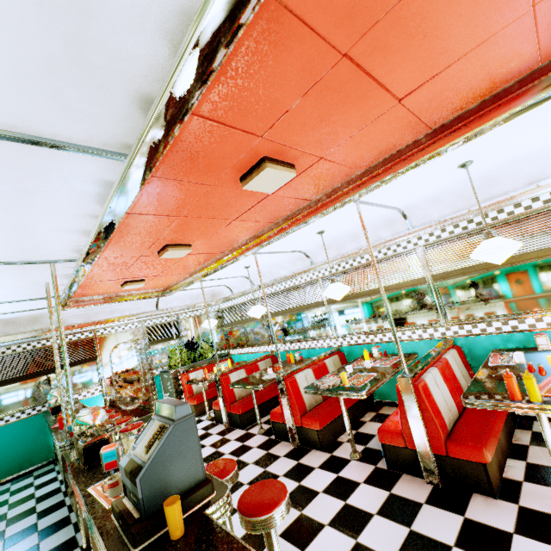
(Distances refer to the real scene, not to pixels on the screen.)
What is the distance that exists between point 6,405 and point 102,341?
6.72ft

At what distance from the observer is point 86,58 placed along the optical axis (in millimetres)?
986

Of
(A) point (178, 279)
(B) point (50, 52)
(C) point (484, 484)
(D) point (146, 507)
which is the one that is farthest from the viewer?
(A) point (178, 279)

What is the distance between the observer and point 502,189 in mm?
3393

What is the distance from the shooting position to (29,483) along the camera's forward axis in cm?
524

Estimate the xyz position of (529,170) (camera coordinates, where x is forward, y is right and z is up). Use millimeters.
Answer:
(3170, 2917, 1213)

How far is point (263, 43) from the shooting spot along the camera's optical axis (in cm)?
121

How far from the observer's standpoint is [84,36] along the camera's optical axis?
3.01ft

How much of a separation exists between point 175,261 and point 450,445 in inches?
165

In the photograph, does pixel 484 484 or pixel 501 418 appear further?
pixel 501 418

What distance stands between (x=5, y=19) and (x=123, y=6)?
0.34m

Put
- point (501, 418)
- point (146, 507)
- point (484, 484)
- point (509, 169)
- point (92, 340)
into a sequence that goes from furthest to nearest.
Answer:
point (92, 340), point (509, 169), point (501, 418), point (484, 484), point (146, 507)

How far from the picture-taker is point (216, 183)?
2318 millimetres

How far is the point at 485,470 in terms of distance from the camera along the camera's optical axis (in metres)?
2.49

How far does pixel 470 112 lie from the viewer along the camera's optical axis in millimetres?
2092

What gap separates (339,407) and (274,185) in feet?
11.7

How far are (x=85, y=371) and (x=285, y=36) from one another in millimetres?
8057

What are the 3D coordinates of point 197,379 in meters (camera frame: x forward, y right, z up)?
(6.72, -1.90, -2.53)

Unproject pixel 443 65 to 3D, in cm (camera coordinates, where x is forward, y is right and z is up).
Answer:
(159, 97, 122)

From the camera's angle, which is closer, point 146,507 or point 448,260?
point 146,507

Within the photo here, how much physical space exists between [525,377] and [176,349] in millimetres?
7301

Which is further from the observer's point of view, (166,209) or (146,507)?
(166,209)

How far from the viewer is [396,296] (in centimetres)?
459
